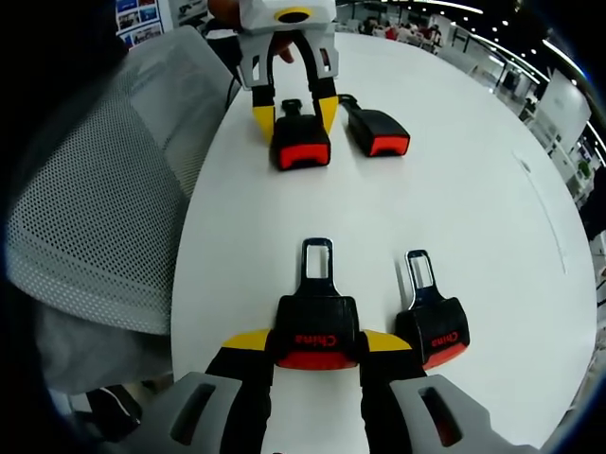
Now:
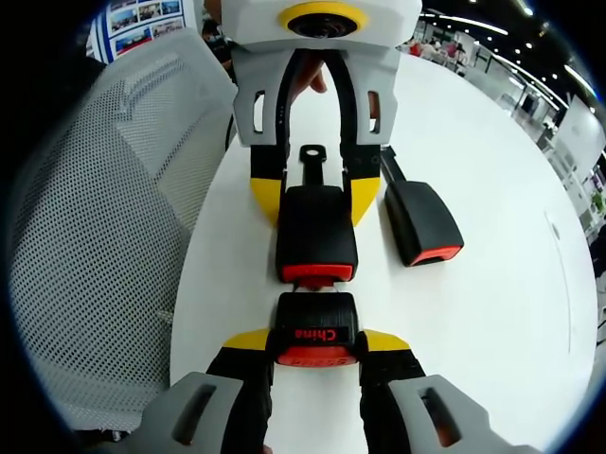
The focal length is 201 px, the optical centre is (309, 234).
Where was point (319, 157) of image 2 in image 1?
[296, 105]
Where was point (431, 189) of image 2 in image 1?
[382, 112]
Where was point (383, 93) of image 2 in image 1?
[328, 48]
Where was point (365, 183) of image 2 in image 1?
[328, 100]
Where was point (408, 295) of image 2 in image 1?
[373, 174]
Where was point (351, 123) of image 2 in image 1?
[313, 67]
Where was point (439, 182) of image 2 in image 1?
[394, 115]
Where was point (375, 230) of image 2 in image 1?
[342, 139]
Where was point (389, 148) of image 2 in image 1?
[351, 96]
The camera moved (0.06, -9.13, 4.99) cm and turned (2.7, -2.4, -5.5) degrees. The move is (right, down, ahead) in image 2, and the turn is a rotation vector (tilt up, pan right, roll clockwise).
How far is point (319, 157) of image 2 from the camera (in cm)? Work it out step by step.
Same point in image 1: (296, 105)
Lens distortion: too large to triangulate
Depth by eye: about 20.1 cm
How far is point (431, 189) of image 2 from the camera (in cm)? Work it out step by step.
Same point in image 1: (382, 112)
Lens distortion: too large to triangulate
Depth by eye: about 15.6 cm
